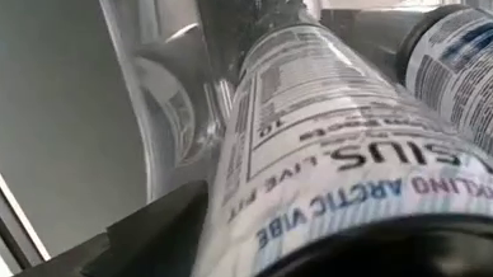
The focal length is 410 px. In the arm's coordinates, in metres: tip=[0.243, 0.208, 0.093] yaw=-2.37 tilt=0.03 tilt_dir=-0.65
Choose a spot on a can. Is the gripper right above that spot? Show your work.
Can: pixel (385, 249)
Where the gripper would land: (310, 103)
Offset right in the image ~ 0.001 m
Offset up in the image ~ 0.024 m (measured in the arm's xy plane; from this camera angle, the point appears below the landing spot)
Image right, in the arm's axes = (cos(yaw), sin(yaw)) = (cos(-2.37), sin(-2.37)) = (-0.717, -0.697)
Image up, in the arm's axes = (-sin(yaw), cos(yaw)) = (0.697, -0.717)
Move = offset right * image right + offset up * image up = 0.001 * (-0.717, -0.697) + 0.024 * (0.697, -0.717) = (0.016, -0.018) m
Goal = tip + move = (0.243, 0.208) + (0.016, -0.018) = (0.259, 0.190) m
Length of the move = sqrt(0.016**2 + (-0.018)**2) = 0.024 m
Lined up (within 0.02 m)? 0.024 >= 0.02, so no
